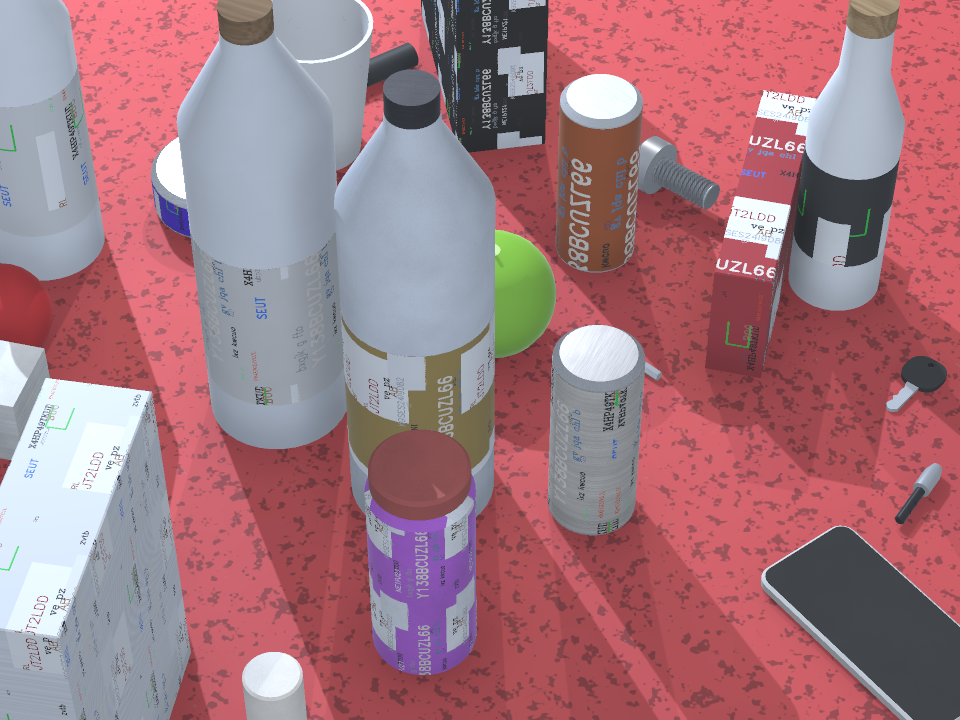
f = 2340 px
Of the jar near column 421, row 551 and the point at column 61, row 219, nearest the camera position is the jar near column 421, row 551.
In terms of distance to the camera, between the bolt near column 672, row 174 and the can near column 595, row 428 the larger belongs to the bolt.
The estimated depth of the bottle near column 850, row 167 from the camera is 4.8 ft.
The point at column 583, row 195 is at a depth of 5.0 ft.
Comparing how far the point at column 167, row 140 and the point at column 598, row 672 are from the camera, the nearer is the point at column 598, row 672.
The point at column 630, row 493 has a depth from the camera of 4.6 ft.
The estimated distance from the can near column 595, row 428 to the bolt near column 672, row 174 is 1.0 ft.
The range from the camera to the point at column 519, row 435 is 4.8 ft.
